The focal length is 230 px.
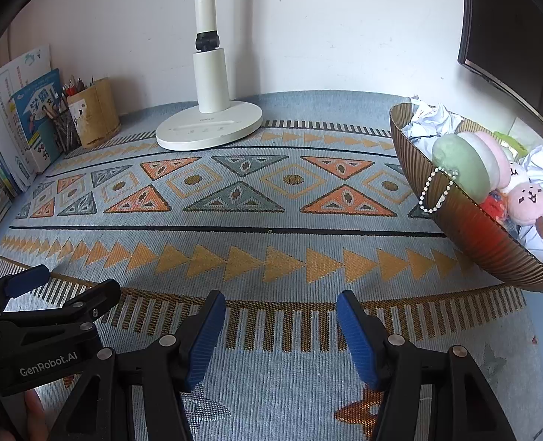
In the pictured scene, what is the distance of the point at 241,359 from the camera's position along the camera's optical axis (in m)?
0.107

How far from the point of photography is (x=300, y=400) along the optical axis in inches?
3.54

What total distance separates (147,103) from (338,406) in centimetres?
52.2

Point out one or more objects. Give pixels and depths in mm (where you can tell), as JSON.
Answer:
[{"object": "bead chain", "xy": [434, 192]}, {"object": "green round plush", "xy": [458, 166], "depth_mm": 98}, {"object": "pink plush", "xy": [527, 201]}, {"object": "patterned mat", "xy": [276, 233], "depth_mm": 169}]

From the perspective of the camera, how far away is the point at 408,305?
0.124 m

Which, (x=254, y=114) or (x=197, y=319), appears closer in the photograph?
(x=197, y=319)

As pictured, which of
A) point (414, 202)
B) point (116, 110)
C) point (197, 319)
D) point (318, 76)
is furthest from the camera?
point (116, 110)

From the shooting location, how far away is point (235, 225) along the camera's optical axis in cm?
17.5

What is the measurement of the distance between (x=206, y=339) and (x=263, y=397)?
4.9 cm

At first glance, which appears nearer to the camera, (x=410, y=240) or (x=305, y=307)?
(x=305, y=307)

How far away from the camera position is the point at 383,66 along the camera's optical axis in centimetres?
29.5

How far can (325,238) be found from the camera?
0.541 feet

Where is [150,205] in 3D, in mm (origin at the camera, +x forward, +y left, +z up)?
(196, 115, 16)

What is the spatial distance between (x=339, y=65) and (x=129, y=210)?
37.4 cm

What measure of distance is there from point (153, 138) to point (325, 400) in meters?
0.374

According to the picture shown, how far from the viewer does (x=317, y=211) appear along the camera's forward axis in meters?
0.184

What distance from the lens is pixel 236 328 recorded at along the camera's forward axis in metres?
0.120

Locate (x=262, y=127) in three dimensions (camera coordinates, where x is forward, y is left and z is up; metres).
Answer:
(0.302, 0.014, 0.130)
